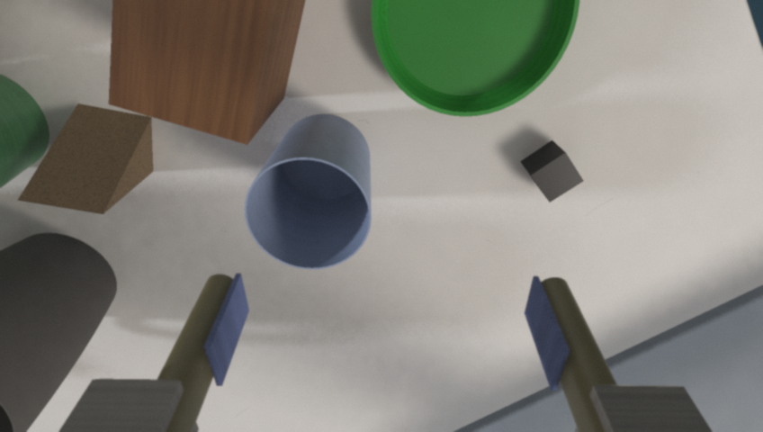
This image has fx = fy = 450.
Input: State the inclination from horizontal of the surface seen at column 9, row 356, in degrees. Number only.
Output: 89
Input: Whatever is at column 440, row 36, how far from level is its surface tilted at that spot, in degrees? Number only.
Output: 0
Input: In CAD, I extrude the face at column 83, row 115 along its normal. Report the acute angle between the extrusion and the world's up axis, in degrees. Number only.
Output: 59
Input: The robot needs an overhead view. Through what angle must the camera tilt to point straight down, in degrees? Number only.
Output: 28
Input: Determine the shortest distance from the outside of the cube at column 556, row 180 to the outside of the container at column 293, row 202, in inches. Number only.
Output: 4
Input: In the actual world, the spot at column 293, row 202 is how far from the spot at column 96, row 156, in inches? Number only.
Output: 5
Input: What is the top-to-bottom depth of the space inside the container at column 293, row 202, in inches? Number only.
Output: 3
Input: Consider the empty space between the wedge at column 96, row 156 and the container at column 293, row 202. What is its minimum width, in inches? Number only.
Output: 3
